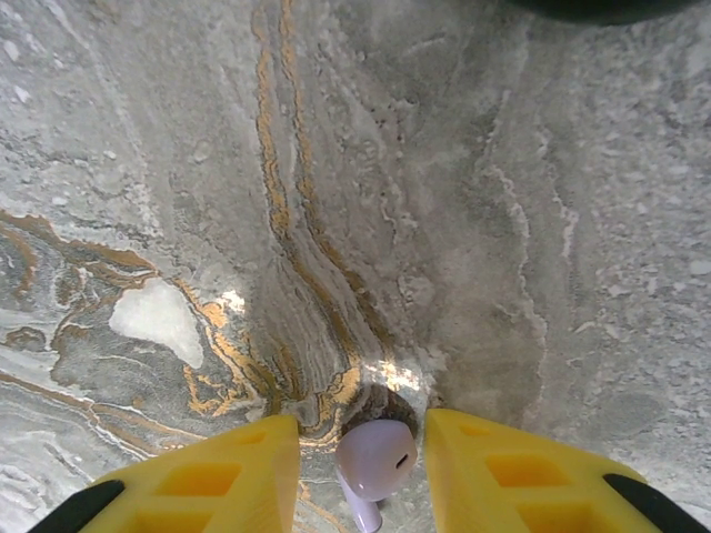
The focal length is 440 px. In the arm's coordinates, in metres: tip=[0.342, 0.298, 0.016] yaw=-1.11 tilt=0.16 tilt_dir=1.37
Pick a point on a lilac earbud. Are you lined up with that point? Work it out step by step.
Lilac earbud: pixel (376, 454)
Where the gripper would land: (361, 431)
Gap right in the image: about 0.003 m
Gap up in the image: about 0.000 m
Image right, in the arm's axes = (cos(yaw), sin(yaw)) = (cos(-1.11), sin(-1.11)) = (0.445, -0.896)
Image up, in the arm's axes = (-sin(yaw), cos(yaw)) = (0.896, 0.445)
Move = gap right * image right + gap up * image up = 0.003 * (0.445, -0.896) + 0.000 * (0.896, 0.445) = (0.001, -0.003) m
Goal = tip + move = (0.342, 0.298) + (0.001, -0.003) = (0.343, 0.295) m
Length of the move = sqrt(0.001^2 + (-0.003)^2) = 0.003 m
Lined up (within 0.02 m)? 0.003 < 0.02, so yes
